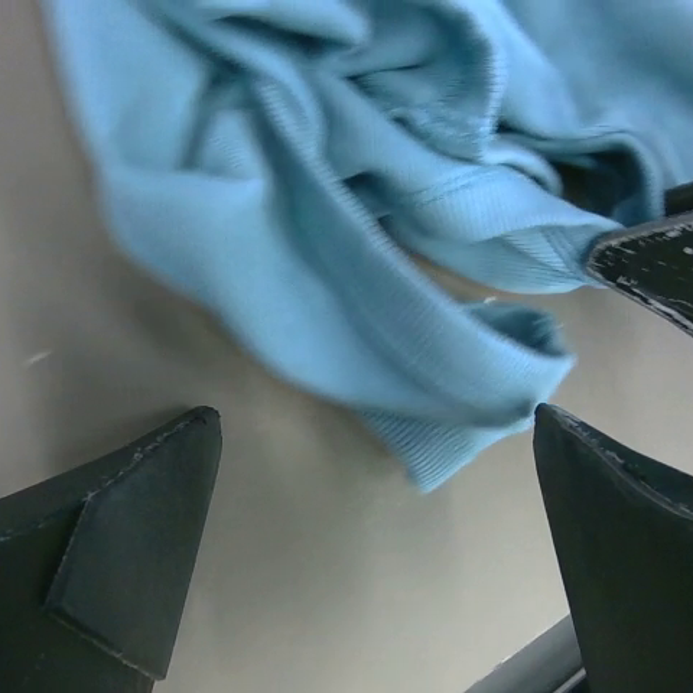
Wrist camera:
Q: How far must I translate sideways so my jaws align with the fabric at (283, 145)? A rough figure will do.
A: 2 centimeters left
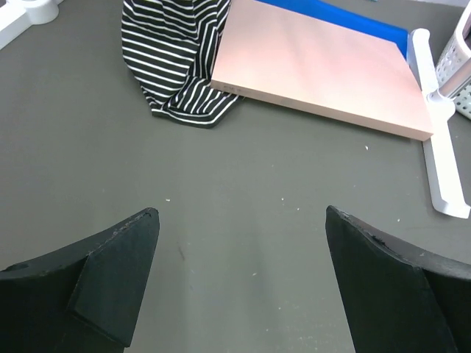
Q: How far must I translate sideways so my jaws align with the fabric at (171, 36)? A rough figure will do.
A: 8 centimeters left
